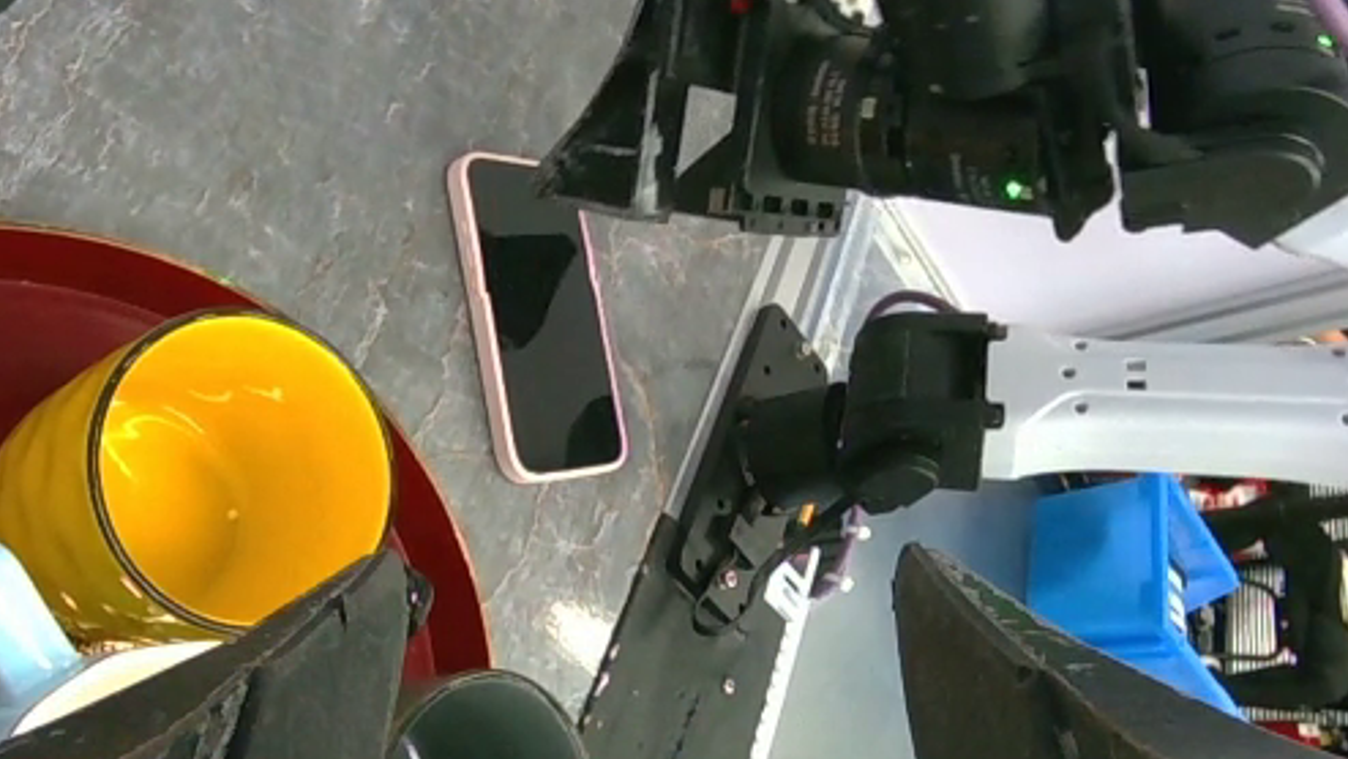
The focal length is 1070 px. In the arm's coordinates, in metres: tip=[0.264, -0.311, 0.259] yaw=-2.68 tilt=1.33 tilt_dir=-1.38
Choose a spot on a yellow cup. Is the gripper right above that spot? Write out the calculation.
Yellow cup: at (203, 476)
Spot straight below the gripper: (28, 687)
Error right in the picture ~ 0.037 m
Error up in the picture ~ 0.070 m
Picture right, in the arm's axes = (cos(yaw), sin(yaw)) = (cos(-2.68), sin(-2.68)) = (-0.895, -0.445)
Picture up, in the arm's axes = (-sin(yaw), cos(yaw)) = (0.445, -0.895)
Move = error right * picture right + error up * picture up = 0.037 * (-0.895, -0.445) + 0.070 * (0.445, -0.895) = (-0.002, -0.079) m
Target = tip + move = (0.264, -0.311) + (-0.002, -0.079) = (0.262, -0.390) m
Length of the move = sqrt((-0.002)**2 + (-0.079)**2) = 0.079 m
Lined up (within 0.02 m)? 0.079 >= 0.02, so no
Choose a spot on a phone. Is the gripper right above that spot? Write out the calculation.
Phone: at (544, 348)
Spot straight below the gripper: (28, 687)
Error right in the picture ~ 0.190 m
Error up in the picture ~ 0.166 m
Picture right, in the arm's axes = (cos(yaw), sin(yaw)) = (cos(-2.68), sin(-2.68)) = (-0.895, -0.445)
Picture up, in the arm's axes = (-sin(yaw), cos(yaw)) = (0.445, -0.895)
Move = error right * picture right + error up * picture up = 0.190 * (-0.895, -0.445) + 0.166 * (0.445, -0.895) = (-0.096, -0.233) m
Target = tip + move = (0.264, -0.311) + (-0.096, -0.233) = (0.168, -0.544) m
Length of the move = sqrt((-0.096)**2 + (-0.233)**2) = 0.252 m
Lined up (within 0.02 m)? 0.252 >= 0.02, so no
